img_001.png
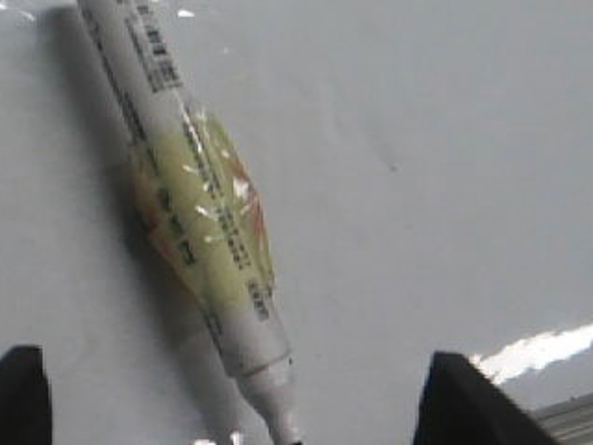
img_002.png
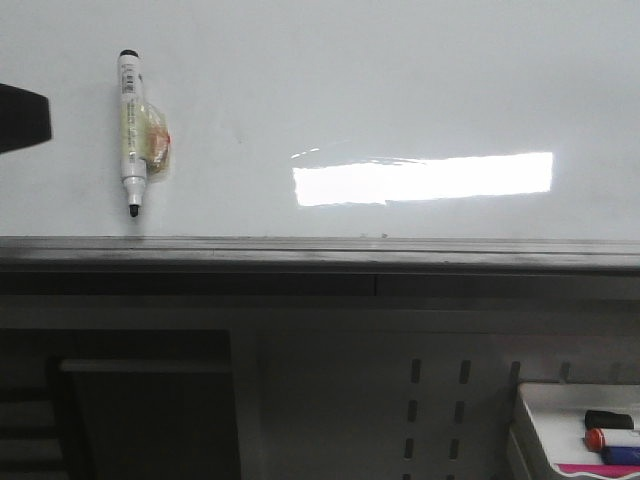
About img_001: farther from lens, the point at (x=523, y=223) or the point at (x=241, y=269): The point at (x=523, y=223).
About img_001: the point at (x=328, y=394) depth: 23.6 cm.
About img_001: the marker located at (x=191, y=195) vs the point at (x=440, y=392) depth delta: 9.6 cm.
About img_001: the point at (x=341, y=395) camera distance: 23.8 cm.
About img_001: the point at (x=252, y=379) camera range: 20.9 cm.
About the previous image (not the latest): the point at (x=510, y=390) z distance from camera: 26.0 cm.
